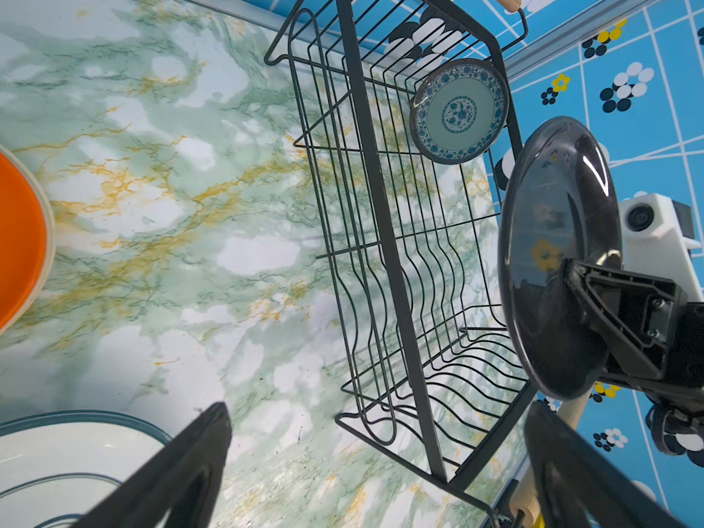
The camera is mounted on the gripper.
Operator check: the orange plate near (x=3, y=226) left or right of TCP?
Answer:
Left
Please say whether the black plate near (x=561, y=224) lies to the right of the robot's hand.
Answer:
Yes
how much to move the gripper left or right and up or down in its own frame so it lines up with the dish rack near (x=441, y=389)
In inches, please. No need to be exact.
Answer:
Right: 4in / down: 13in
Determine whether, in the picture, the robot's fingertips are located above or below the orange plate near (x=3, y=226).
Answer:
Below
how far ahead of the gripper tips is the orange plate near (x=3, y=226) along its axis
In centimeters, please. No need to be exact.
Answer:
12cm
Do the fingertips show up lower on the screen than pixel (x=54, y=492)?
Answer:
No
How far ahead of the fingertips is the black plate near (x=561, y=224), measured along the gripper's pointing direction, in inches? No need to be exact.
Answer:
5in
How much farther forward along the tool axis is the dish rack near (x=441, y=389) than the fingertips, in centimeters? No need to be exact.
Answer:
28cm
